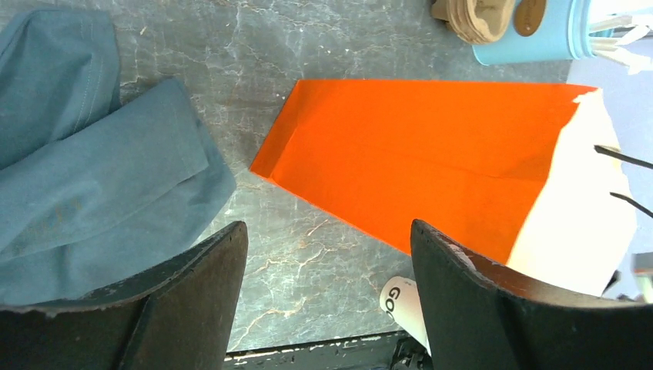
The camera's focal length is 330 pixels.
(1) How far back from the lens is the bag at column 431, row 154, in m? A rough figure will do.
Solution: 0.20 m, roughly.
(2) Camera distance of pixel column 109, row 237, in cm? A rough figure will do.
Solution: About 26 cm from the camera.
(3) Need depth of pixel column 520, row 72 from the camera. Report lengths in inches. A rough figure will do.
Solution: Looks like 25 in.
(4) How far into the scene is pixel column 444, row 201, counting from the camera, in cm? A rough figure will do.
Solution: About 18 cm.
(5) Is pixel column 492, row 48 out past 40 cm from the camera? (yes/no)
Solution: Yes
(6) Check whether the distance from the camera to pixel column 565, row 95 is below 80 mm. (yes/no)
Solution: No
